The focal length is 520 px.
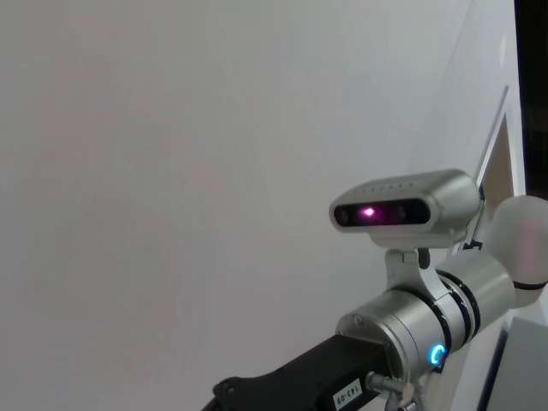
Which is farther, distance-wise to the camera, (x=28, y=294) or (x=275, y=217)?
(x=275, y=217)

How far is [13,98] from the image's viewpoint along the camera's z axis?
1.261ft

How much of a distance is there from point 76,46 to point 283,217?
0.362 metres

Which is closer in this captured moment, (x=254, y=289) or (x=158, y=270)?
(x=158, y=270)

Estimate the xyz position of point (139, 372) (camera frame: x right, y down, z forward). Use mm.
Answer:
(-136, 175, 559)

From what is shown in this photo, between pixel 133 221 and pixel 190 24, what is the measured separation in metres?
0.193

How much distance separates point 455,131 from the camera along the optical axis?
1.155m

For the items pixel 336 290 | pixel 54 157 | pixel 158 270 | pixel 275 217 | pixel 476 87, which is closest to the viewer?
pixel 54 157

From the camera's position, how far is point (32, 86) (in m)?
0.393

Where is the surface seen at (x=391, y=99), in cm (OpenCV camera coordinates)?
(19.8, -17.4, 84.2)

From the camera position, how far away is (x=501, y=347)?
1.798 m

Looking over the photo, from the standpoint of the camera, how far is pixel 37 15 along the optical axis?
383 mm

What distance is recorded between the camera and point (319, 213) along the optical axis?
764 mm

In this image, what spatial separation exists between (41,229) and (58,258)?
0.106 ft

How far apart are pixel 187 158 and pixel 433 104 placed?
2.076 ft

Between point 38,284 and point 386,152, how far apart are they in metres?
0.609

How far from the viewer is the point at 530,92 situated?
3.040 meters

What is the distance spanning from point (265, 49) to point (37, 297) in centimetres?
34.4

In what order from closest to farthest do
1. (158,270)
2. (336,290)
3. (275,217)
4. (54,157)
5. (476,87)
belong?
(54,157), (158,270), (275,217), (336,290), (476,87)

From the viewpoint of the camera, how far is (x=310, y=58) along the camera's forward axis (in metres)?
0.645

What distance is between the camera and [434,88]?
98.6cm

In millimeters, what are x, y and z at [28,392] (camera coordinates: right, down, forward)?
(-207, 160, 454)
